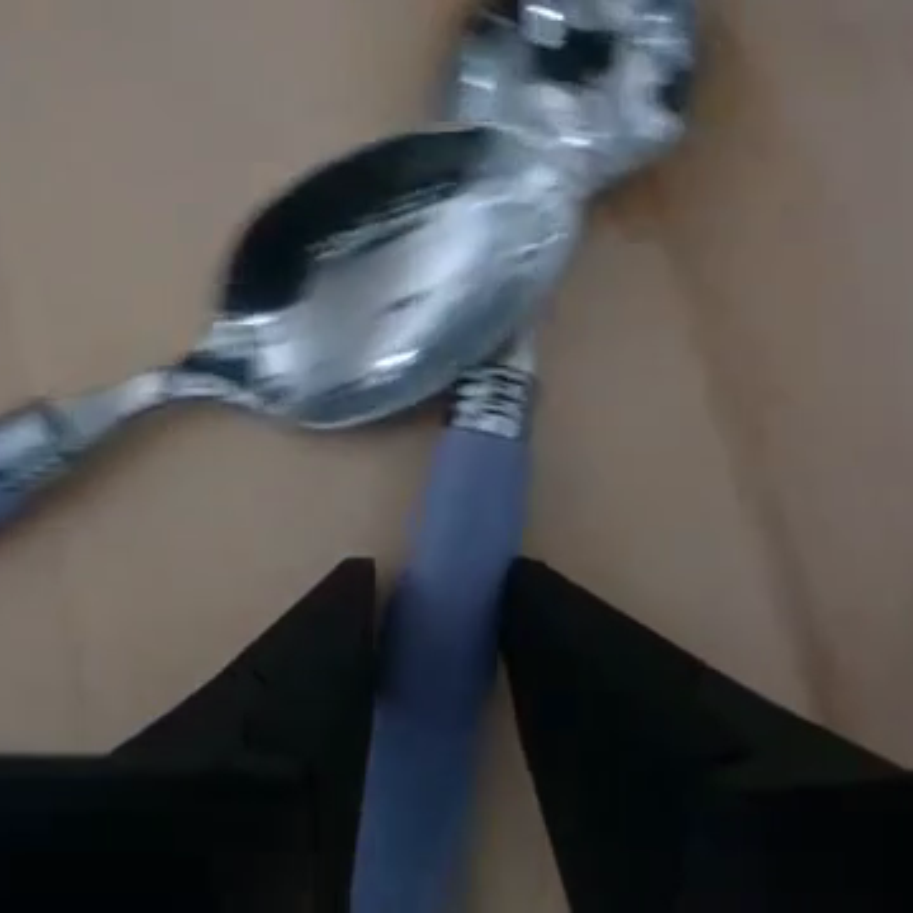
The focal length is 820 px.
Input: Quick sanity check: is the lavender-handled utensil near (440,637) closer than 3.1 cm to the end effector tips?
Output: yes
